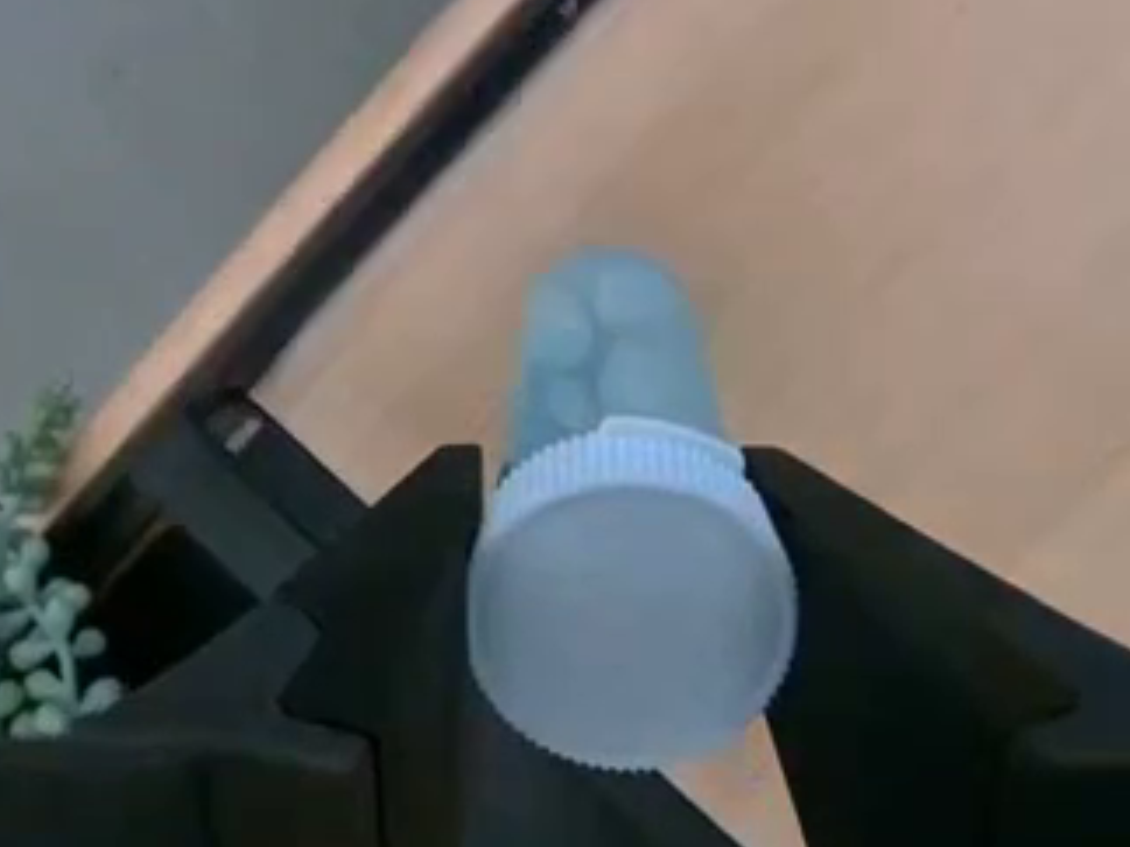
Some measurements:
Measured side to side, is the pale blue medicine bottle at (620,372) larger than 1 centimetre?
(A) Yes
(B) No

A

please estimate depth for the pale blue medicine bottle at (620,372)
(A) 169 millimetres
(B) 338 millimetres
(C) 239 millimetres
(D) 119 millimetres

D

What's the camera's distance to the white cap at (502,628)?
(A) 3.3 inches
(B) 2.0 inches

A

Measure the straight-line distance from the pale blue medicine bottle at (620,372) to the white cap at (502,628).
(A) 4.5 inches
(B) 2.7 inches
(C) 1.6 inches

C

